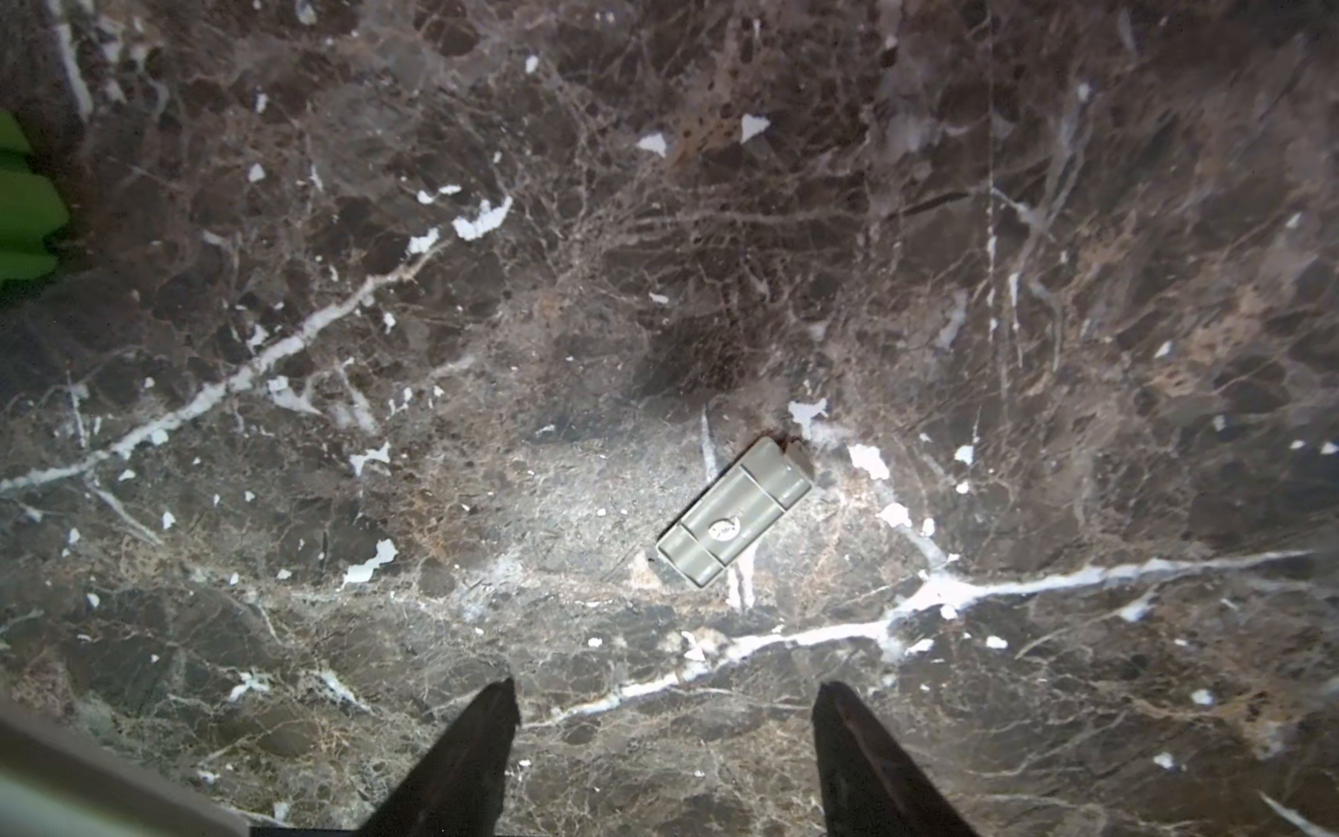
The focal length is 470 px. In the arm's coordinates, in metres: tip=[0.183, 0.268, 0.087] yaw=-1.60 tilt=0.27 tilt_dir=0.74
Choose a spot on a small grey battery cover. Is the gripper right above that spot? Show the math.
Small grey battery cover: pixel (764, 483)
Where the gripper would land: (698, 527)
Gap right in the picture ≈ 0.022 m
Gap up in the picture ≈ 0.017 m
Picture right, in the arm's axes = (cos(yaw), sin(yaw)) = (cos(-1.60), sin(-1.60)) = (-0.029, -1.000)
Picture up, in the arm's axes = (-sin(yaw), cos(yaw)) = (1.000, -0.029)
Move = gap right × picture right + gap up × picture up = 0.022 × (-0.029, -1.000) + 0.017 × (1.000, -0.029) = (0.016, -0.022) m
Target = tip + move = (0.183, 0.268) + (0.016, -0.022) = (0.199, 0.246) m
Distance to move = √(0.016² + (-0.022)²) = 0.027 m
Lined up (within 0.02 m)? 0.027 ≥ 0.02, so no
